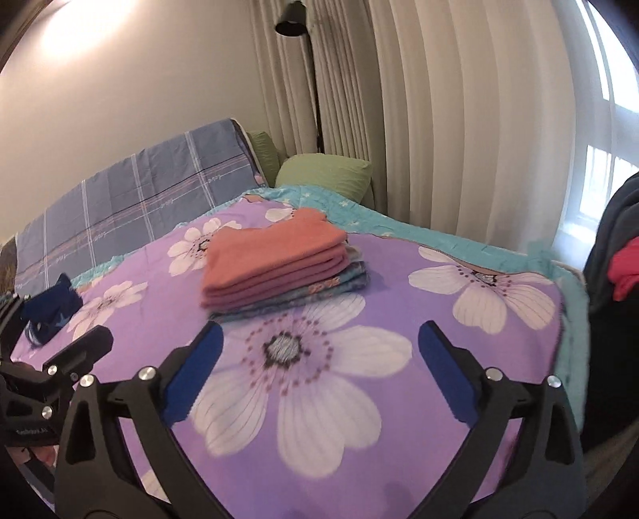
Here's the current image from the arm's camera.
- camera range to pixel [189, 419]: 6.9 inches
- pixel [252, 446] depth: 6.2 inches
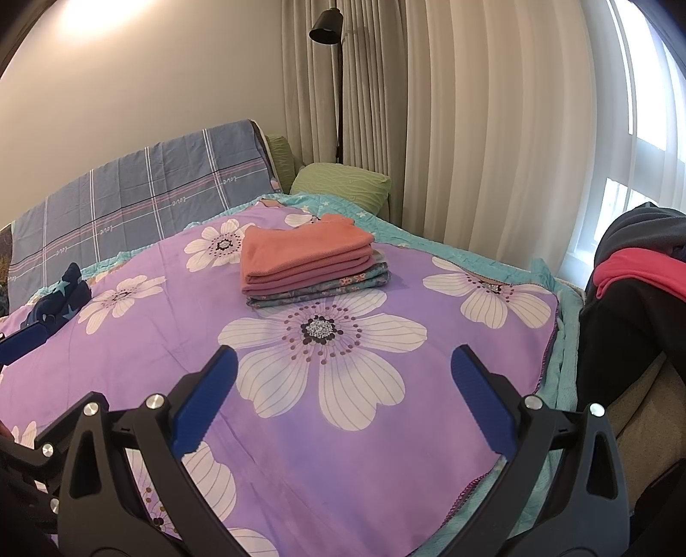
- camera range to pixel [155, 307]: 15.0 inches
- pixel [323, 402] depth: 9.3 inches
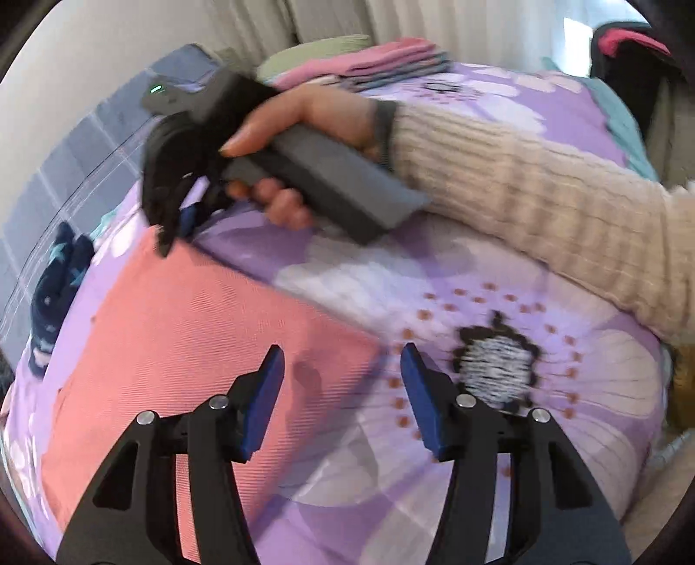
- camera range to pixel [548, 125]: 7.2 inches
- pixel [414, 227] depth: 6.2 inches
